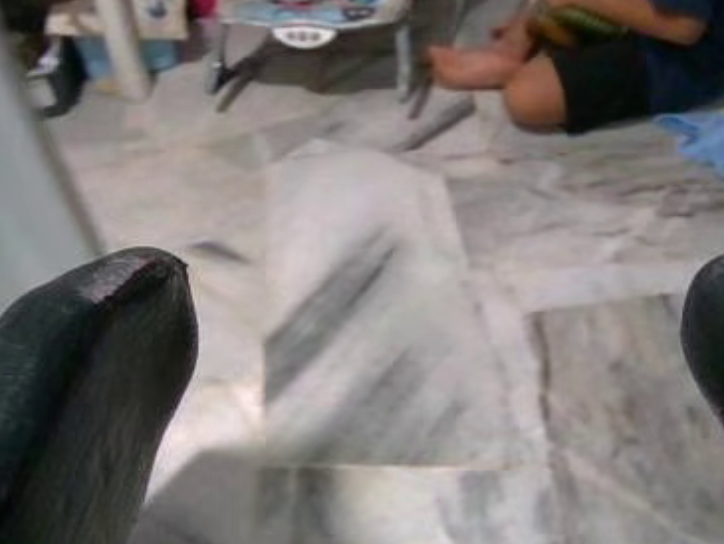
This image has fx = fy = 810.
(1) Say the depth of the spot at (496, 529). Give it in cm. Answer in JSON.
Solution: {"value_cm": 89.9}
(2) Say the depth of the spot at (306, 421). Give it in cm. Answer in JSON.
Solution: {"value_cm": 102.7}
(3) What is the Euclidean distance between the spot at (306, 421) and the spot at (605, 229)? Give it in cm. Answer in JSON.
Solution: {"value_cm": 53.8}
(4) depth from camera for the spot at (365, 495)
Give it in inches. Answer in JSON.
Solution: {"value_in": 37.2}
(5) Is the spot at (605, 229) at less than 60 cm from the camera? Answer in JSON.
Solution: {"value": false}
